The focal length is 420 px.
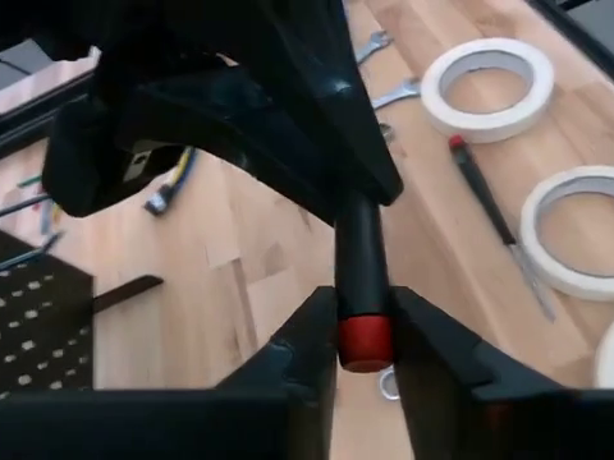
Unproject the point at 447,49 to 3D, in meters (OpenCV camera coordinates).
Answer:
(0.147, -0.189, 0.425)

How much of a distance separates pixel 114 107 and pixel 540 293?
0.924 feet

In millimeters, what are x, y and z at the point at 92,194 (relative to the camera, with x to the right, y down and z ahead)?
(-78, -13, 155)

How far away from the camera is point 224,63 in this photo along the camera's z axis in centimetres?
14.3

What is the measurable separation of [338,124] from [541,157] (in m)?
0.29

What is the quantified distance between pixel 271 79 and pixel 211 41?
0.67 inches

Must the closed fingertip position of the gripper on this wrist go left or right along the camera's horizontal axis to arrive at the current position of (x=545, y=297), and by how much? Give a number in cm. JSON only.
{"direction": "right", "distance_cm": 15.1}

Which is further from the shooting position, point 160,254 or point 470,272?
point 160,254

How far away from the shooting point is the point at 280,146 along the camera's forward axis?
129 mm

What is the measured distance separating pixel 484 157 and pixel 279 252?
0.648 ft

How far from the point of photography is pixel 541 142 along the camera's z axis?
1.105 feet

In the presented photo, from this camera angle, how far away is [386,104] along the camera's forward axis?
416 millimetres

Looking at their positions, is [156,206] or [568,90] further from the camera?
[156,206]

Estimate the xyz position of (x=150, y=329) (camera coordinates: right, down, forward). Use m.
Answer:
(-0.141, 0.090, 0.383)

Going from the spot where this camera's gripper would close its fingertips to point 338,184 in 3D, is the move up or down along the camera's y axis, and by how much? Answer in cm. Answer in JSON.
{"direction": "up", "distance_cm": 3.4}

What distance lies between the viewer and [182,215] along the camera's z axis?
0.44m

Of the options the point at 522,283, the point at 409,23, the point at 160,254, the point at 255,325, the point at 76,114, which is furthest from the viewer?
the point at 409,23

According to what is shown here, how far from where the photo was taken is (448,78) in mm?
392

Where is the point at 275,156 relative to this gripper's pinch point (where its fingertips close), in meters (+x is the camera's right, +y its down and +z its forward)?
(-0.026, -0.042, 0.017)

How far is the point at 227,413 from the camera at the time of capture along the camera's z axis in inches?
1.41

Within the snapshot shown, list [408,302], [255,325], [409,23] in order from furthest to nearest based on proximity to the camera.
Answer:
[409,23], [255,325], [408,302]

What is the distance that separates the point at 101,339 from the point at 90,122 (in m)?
0.31

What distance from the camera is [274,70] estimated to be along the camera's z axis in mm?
106

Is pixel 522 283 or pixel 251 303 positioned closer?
pixel 522 283

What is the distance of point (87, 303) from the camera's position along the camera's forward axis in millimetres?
395

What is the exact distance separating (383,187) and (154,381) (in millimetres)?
316

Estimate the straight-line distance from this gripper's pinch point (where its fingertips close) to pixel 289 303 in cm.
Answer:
24.4
